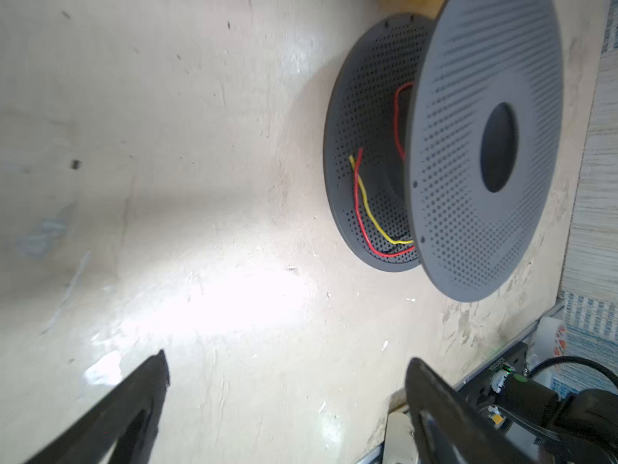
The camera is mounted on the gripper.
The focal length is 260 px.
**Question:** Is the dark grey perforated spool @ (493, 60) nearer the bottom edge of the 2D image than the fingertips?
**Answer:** No.

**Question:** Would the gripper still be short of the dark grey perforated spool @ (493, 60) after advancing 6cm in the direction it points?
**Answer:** Yes

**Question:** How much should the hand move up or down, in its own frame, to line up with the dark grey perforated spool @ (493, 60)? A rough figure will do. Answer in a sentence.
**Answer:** In the tool frame, the dark grey perforated spool @ (493, 60)'s up/down displacement from the approach line is 10cm up.

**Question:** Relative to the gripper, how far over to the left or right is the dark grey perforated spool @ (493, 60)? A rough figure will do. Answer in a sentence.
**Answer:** The left/right gap between the gripper fingers and the dark grey perforated spool @ (493, 60) measures 12cm right.

